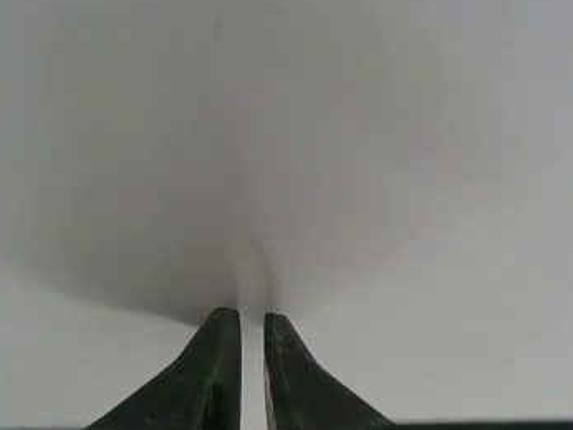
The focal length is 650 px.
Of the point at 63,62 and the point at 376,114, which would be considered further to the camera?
the point at 376,114

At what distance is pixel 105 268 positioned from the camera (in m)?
0.133

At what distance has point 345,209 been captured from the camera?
142mm

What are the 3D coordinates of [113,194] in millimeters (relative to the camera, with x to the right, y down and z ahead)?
(-34, -4, 125)

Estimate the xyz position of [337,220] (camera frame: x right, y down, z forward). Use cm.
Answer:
(1.1, 0.1, 14.3)

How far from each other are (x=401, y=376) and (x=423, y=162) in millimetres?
62

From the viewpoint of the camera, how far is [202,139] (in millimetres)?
125

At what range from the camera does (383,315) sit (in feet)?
0.525

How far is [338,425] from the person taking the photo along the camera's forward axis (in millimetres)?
83

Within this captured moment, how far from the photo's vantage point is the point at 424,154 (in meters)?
0.141

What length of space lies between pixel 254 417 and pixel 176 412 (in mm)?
80

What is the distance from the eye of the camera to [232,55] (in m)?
0.119

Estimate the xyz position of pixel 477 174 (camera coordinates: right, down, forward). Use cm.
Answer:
(4.2, -0.9, 14.7)

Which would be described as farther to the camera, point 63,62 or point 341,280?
point 341,280

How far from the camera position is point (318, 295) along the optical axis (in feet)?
0.497

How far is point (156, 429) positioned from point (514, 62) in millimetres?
102

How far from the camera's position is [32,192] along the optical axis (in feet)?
0.395

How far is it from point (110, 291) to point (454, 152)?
80 mm
